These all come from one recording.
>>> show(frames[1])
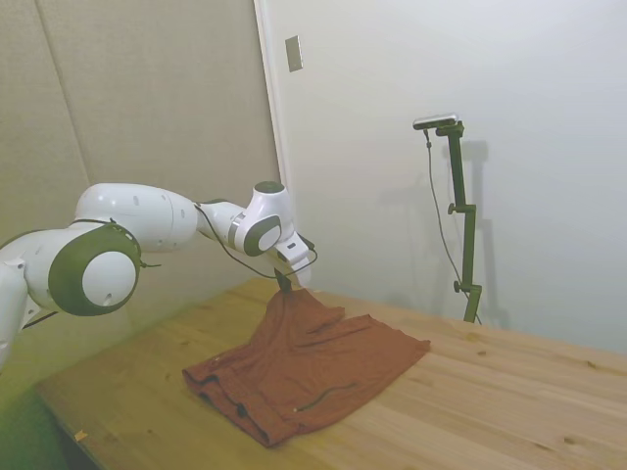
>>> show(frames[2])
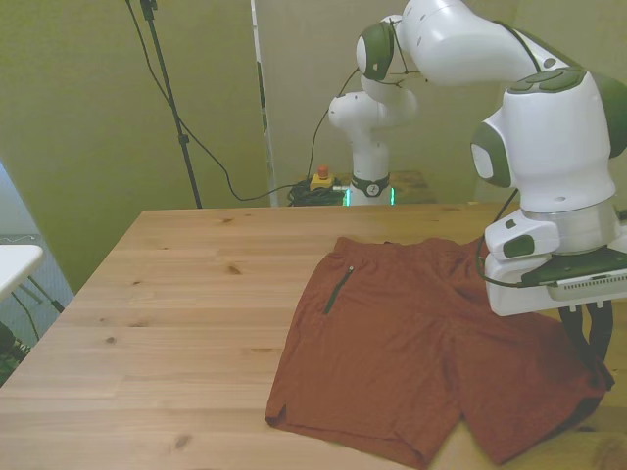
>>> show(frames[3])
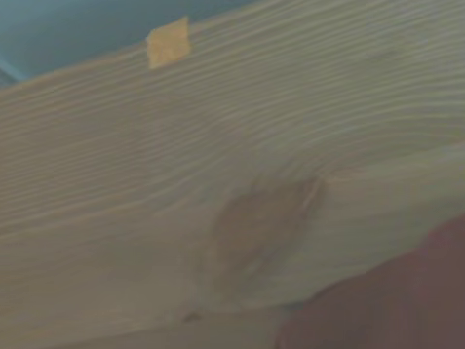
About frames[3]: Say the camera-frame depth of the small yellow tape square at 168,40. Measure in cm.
28.7

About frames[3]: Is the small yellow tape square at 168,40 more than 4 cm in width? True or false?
false

